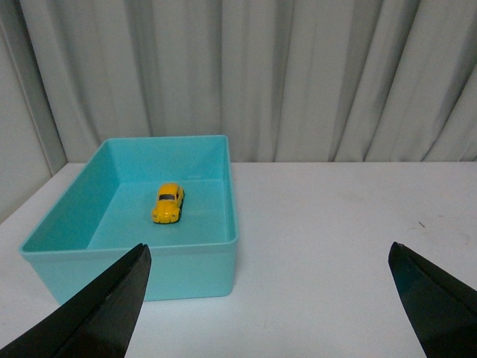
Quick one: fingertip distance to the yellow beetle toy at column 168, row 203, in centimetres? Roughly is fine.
~42 cm

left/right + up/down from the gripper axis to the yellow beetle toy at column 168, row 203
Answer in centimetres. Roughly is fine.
left by 13 cm / down by 21 cm

